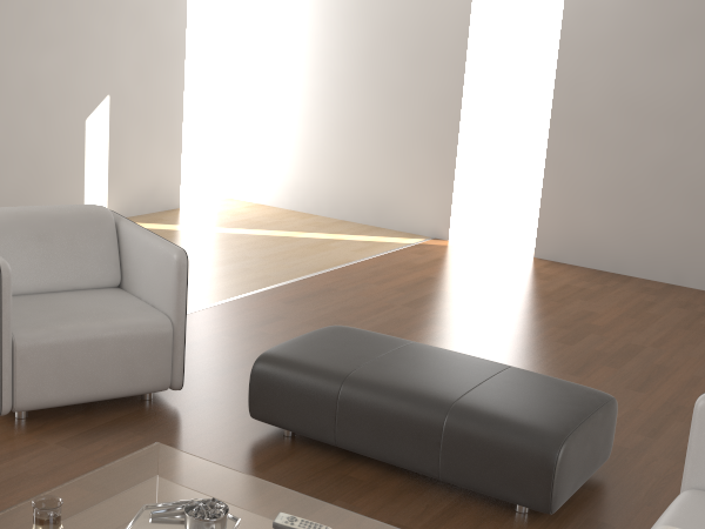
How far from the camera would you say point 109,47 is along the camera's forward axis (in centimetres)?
750

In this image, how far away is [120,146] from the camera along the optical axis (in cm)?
778

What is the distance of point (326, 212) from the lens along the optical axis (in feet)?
28.2

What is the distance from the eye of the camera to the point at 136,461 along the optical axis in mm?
3112

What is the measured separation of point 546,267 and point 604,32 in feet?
5.48

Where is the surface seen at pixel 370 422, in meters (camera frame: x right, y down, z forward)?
(0.07, 0.58, 3.79)

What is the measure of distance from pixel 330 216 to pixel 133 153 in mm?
1689

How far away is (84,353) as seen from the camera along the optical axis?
408 centimetres

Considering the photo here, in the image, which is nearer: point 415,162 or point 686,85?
point 686,85

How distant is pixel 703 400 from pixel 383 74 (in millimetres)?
5480

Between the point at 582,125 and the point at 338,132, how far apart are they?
2031 millimetres

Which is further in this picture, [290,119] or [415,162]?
[290,119]

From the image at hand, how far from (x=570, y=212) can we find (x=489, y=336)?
2150 mm

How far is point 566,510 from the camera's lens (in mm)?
3681

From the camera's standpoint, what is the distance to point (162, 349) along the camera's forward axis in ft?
14.0

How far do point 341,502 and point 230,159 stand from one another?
578 cm

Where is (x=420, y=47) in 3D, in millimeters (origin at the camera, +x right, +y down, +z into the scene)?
(512, -1645, 7900)

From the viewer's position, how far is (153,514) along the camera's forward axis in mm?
2771

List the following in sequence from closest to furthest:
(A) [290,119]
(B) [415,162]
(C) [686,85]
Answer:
1. (C) [686,85]
2. (B) [415,162]
3. (A) [290,119]

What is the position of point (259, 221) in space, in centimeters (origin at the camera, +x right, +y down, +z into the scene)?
(-74, -34, 820)

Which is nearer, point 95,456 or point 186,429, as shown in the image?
point 95,456

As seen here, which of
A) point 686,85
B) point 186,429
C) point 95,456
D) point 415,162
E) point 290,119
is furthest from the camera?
point 290,119

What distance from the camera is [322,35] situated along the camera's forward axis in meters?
8.34
